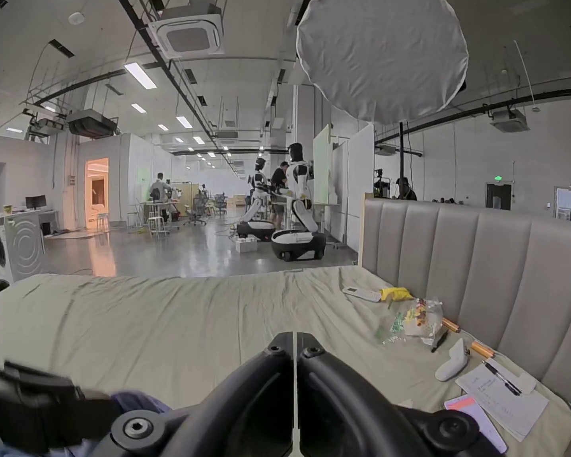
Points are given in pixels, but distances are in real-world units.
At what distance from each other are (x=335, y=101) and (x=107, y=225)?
24.242 feet

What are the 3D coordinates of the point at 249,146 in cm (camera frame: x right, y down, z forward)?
(-125.2, -286.2, 750.6)

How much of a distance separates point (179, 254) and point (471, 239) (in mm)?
3674

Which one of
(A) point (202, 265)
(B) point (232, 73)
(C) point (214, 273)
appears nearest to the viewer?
(C) point (214, 273)

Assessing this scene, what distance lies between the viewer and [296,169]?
9.262ft

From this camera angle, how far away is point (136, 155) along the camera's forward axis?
6.075 metres

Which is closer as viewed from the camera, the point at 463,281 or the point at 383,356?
the point at 383,356

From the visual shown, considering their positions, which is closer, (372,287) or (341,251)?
(372,287)

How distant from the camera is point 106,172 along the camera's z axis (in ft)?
18.782

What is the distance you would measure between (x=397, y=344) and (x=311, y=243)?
8.017ft

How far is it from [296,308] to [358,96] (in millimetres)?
1068

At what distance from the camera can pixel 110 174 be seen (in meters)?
5.673

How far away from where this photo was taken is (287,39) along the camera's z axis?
382.9 centimetres

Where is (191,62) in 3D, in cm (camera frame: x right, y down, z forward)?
(-278.9, -484.3, 508.0)

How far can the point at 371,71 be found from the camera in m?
0.883

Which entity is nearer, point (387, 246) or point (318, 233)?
point (387, 246)

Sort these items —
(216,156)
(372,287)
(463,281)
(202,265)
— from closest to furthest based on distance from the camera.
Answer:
(463,281) → (372,287) → (202,265) → (216,156)

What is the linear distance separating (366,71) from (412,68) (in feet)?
0.767

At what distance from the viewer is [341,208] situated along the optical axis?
380.1 centimetres

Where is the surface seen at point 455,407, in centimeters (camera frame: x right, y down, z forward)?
(30.6, 32.4, 24.1)

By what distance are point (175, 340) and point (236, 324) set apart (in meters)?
0.181

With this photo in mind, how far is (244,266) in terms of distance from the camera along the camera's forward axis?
2.804m

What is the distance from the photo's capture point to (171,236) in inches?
187.92
